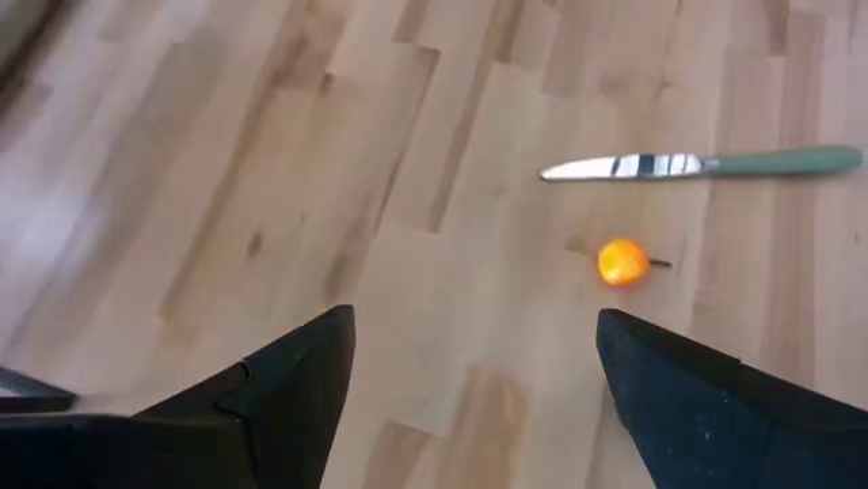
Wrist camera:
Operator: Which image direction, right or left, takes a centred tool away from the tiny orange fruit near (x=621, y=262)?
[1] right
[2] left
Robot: 2
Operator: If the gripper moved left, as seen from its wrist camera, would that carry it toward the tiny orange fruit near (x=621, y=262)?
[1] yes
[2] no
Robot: 2
